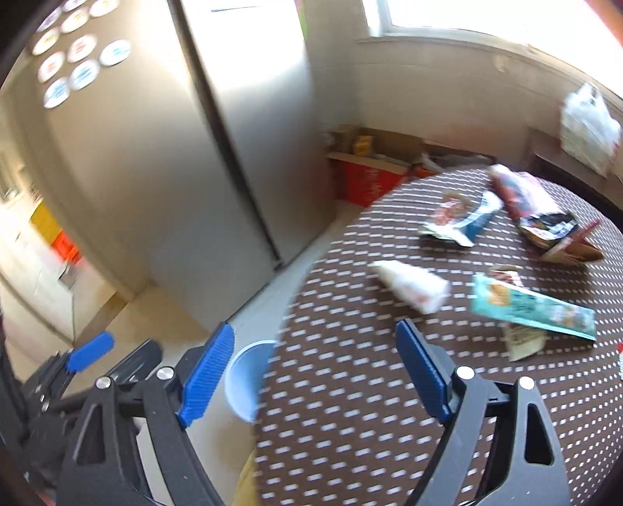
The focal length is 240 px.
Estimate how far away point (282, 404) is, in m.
0.137
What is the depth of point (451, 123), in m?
0.832
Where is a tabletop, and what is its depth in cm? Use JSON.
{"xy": [350, 389], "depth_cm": 13.5}
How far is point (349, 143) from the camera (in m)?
1.125
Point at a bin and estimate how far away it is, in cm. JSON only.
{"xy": [249, 378], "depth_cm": 66.9}
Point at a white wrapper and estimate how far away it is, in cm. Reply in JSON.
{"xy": [412, 285], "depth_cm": 15.0}
